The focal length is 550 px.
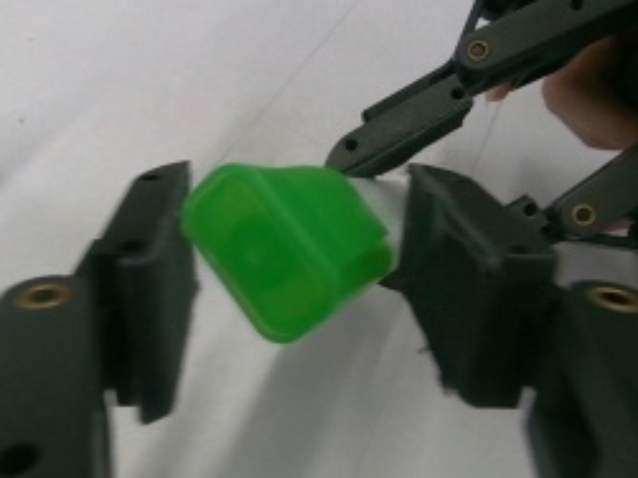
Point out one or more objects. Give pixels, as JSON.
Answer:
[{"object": "green cap", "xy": [291, 247]}]

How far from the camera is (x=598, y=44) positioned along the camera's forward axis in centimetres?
16.8

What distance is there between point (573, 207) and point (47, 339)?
115 mm

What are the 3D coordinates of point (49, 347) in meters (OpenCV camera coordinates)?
(-0.034, 0.013, 0.065)

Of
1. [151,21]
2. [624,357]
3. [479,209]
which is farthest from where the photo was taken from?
[151,21]

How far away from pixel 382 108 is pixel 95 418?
0.346 ft

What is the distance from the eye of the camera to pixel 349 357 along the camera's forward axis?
0.185m

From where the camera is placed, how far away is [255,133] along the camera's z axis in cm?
22.5

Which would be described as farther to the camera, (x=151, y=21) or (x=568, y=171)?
(x=568, y=171)

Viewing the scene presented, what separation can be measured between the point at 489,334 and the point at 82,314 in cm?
5.9

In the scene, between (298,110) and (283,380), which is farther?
(298,110)

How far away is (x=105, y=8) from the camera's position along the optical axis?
233mm

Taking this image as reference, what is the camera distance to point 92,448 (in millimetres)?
54

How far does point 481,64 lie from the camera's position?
0.137 meters

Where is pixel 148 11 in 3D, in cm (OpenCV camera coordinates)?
(-7.6, -10.1, 24.2)

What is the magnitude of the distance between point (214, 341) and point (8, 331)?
0.104m

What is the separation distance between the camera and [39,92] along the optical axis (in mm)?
196

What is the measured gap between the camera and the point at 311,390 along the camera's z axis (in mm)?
172
